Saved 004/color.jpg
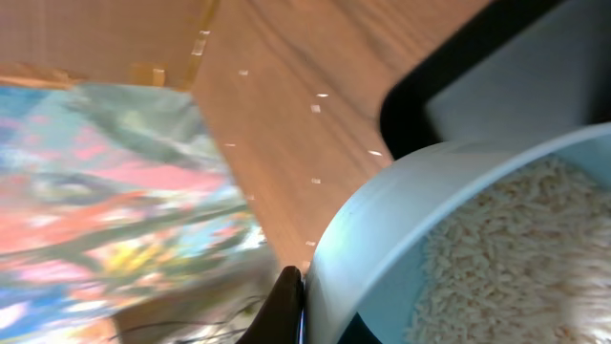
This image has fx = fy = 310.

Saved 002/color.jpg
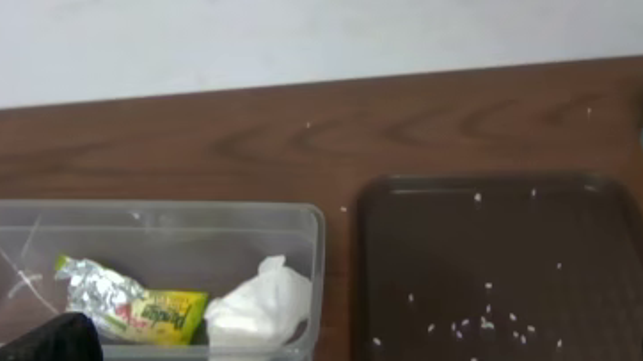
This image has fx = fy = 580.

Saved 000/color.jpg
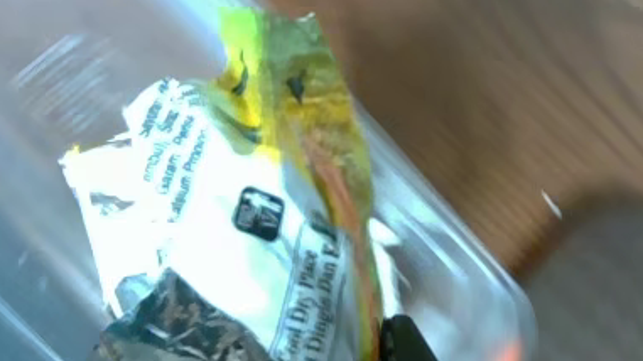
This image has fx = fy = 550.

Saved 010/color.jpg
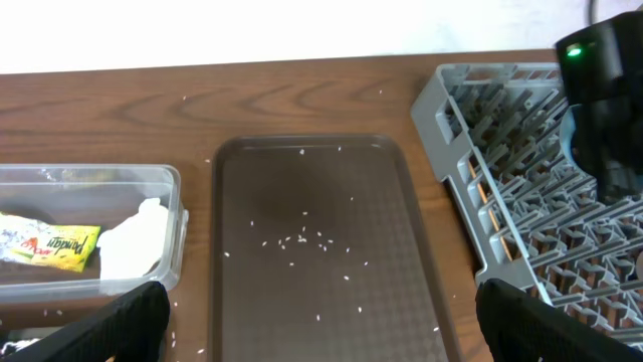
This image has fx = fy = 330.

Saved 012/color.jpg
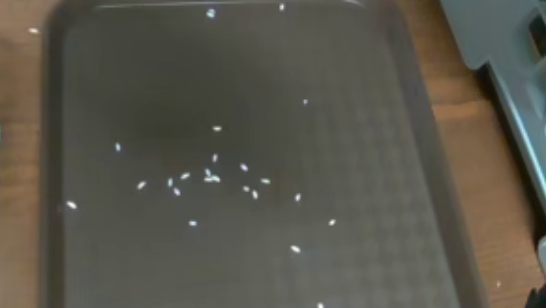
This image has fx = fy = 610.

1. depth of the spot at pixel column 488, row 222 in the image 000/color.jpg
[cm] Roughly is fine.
Roughly 28 cm.
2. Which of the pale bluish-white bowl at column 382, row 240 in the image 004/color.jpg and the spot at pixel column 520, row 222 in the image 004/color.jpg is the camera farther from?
That would be the spot at pixel column 520, row 222 in the image 004/color.jpg.
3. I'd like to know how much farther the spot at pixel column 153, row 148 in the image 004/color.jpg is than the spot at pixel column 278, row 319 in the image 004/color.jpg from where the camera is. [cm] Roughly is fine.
Roughly 51 cm farther from the camera.
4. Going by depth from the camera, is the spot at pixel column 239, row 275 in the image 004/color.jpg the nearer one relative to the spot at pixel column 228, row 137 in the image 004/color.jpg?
no
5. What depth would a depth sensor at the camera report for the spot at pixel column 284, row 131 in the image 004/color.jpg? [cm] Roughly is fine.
Roughly 34 cm from the viewpoint.
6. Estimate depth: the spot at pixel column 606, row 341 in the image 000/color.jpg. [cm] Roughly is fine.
Somewhere near 28 cm.
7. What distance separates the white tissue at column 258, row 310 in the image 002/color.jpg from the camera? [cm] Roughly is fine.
Approximately 52 cm.
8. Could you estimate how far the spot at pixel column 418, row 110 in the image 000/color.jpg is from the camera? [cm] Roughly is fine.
The camera is 28 cm from the spot at pixel column 418, row 110 in the image 000/color.jpg.
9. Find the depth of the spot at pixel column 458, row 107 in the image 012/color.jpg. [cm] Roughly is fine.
Depth: 52 cm.
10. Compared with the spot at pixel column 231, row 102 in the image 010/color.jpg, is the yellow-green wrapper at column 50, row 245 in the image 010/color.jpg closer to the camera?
yes
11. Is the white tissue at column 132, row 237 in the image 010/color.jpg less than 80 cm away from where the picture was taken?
yes
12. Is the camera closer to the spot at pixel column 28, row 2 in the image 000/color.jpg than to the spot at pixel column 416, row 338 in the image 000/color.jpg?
no
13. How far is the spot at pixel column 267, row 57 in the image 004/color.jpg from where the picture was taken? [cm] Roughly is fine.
34 cm, roughly.
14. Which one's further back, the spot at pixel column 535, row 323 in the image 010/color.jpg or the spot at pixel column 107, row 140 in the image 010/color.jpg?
The spot at pixel column 107, row 140 in the image 010/color.jpg is the farther one.
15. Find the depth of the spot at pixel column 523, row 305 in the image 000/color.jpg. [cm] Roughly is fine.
Around 28 cm.
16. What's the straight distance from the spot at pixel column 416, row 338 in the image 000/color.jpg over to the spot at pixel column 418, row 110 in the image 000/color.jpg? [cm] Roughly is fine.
Somewhere around 21 cm.
